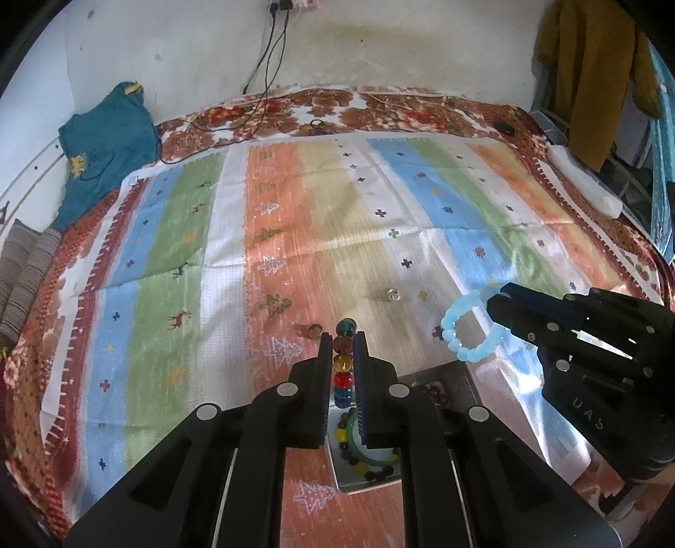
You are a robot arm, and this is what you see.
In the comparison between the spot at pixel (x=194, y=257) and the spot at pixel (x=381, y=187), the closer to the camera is the spot at pixel (x=194, y=257).
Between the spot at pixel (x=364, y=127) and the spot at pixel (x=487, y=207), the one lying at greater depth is the spot at pixel (x=364, y=127).
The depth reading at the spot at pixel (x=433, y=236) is 397 millimeters.
